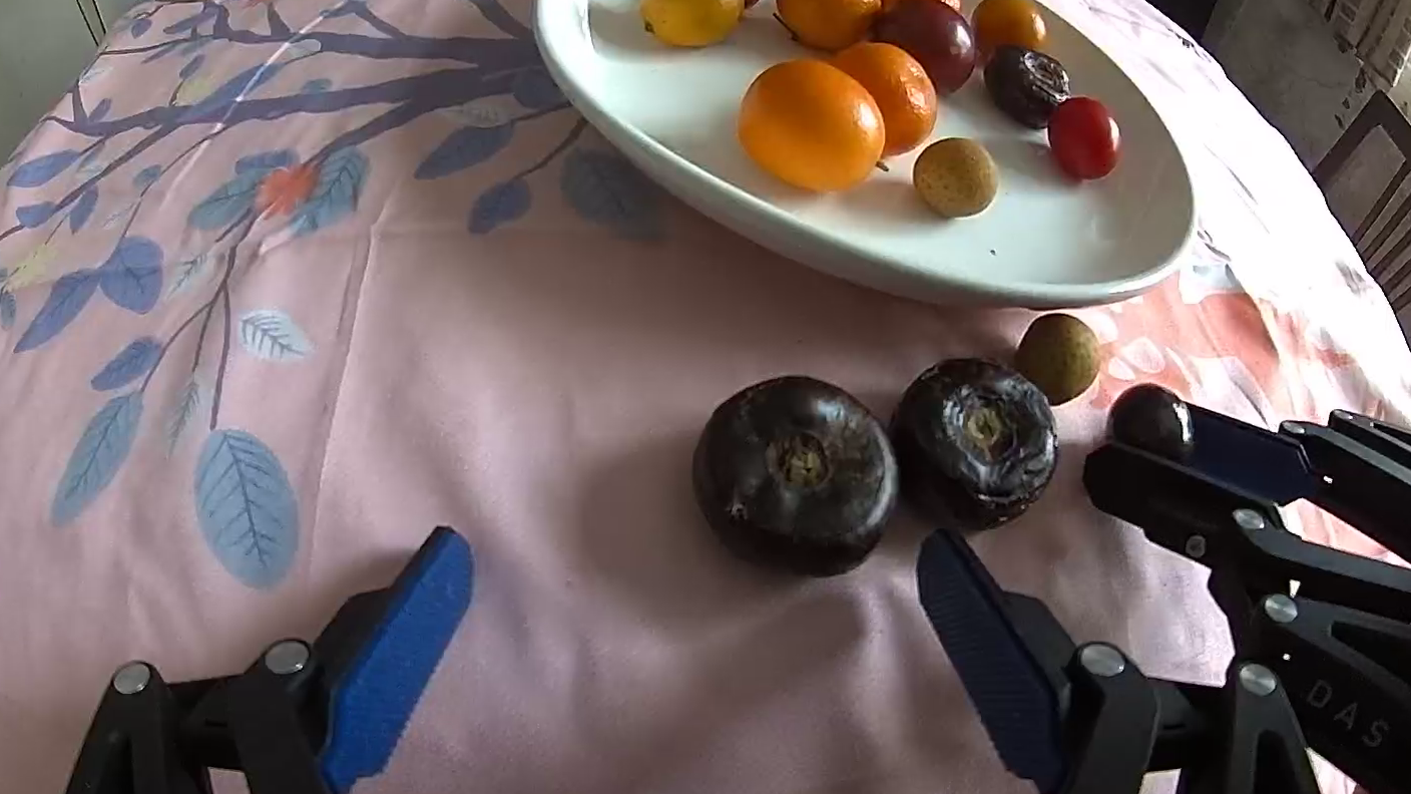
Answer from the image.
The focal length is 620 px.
Question: Treated as a south-up map, would the large orange fruit at (x=806, y=121) lie to the south of the dark brown round fruit at (x=795, y=470)?
Answer: yes

Question: To look directly at the white plate at (x=1056, y=240), should a person facing the camera head-on turn right or left?
Answer: left

